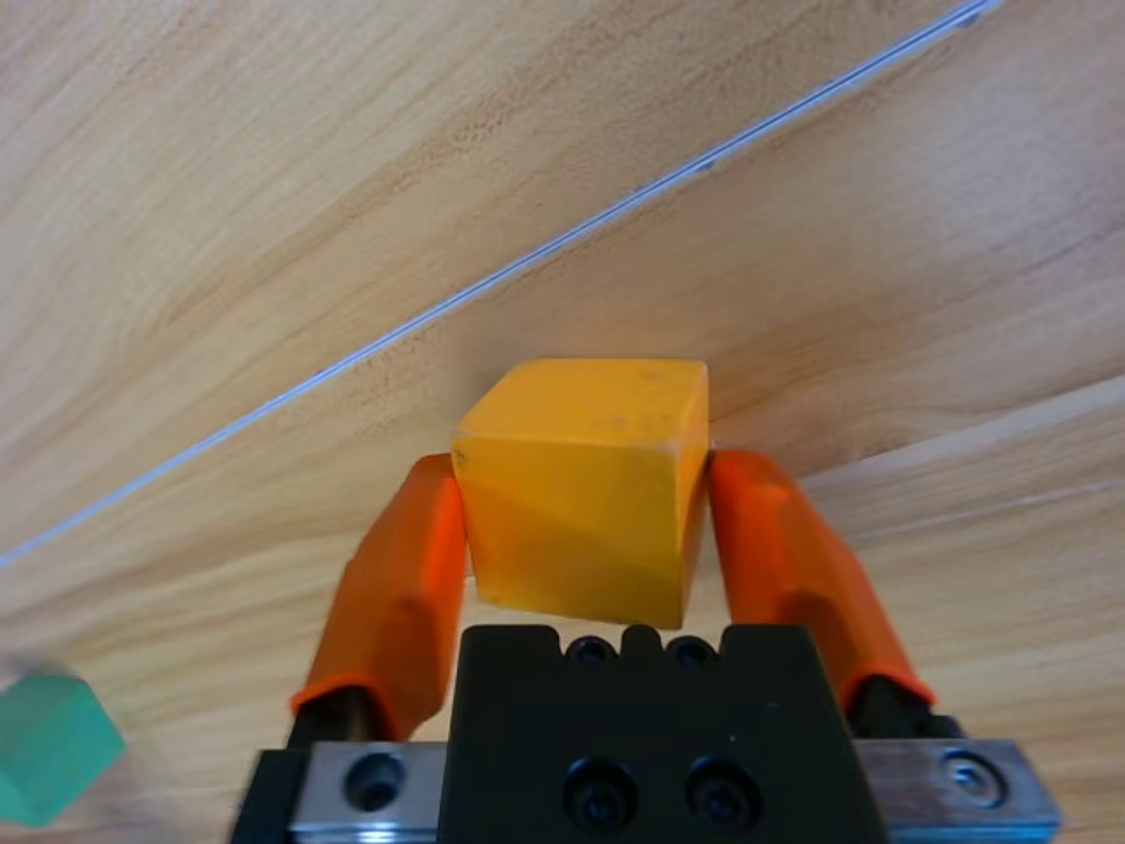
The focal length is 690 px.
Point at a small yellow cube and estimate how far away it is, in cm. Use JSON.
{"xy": [587, 484], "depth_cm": 11.6}
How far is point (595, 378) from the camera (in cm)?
13.6
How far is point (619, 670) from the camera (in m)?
0.076
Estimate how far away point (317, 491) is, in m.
0.191
